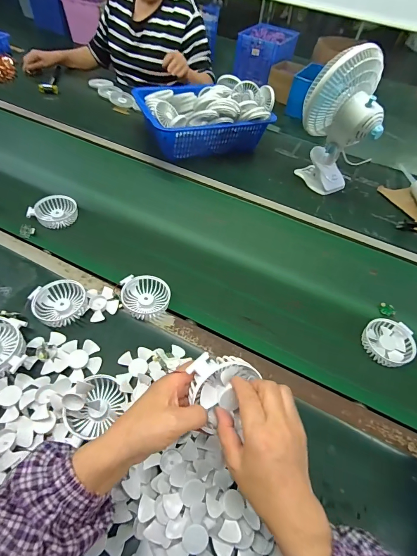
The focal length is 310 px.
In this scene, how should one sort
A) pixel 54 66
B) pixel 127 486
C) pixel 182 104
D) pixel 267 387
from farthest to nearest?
1. pixel 54 66
2. pixel 182 104
3. pixel 127 486
4. pixel 267 387

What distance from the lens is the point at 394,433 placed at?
49.6 centimetres

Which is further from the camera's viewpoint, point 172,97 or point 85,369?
point 172,97

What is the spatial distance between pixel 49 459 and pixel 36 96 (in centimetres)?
137.0

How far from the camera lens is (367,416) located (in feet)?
1.67

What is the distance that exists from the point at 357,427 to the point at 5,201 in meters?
0.96

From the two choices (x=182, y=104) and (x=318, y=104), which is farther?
(x=182, y=104)

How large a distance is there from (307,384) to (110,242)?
1.823 feet

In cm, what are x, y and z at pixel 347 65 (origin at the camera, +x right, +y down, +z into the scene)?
(31.4, -47.8, 69.7)

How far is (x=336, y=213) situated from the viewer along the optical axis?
2.797 feet

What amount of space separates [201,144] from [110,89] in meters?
0.58

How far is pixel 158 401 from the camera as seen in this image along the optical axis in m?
0.32

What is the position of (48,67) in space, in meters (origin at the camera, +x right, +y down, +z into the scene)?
(-0.678, -0.892, 1.316)

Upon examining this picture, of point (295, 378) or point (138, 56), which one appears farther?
point (138, 56)

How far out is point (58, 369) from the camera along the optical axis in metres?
0.50

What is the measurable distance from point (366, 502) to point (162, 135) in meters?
0.92

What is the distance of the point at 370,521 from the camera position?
43.2 centimetres

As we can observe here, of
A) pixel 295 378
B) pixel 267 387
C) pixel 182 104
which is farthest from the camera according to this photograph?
pixel 182 104

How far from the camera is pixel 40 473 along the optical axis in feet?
0.95

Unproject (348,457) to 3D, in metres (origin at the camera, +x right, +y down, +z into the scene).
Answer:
(0.210, 0.268, 0.464)

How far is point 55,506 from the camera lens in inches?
10.89

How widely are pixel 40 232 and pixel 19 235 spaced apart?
0.141ft

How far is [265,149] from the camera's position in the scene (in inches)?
43.00
